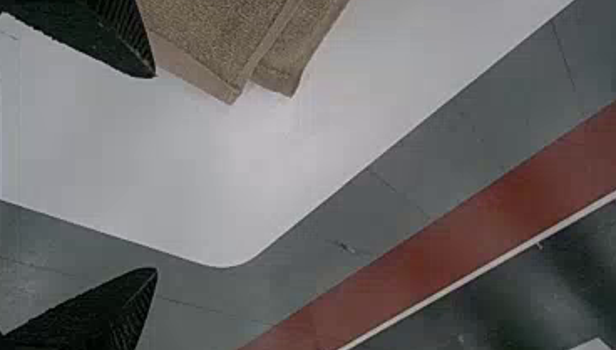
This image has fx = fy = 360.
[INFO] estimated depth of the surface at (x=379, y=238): 6.4 ft
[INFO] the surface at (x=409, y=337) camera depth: 10.1 ft
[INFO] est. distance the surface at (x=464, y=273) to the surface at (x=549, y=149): 3.5 ft
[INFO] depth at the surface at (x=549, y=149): 5.9 ft
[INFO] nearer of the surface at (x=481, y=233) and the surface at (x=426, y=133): the surface at (x=426, y=133)
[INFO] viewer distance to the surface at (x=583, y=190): 7.0 ft
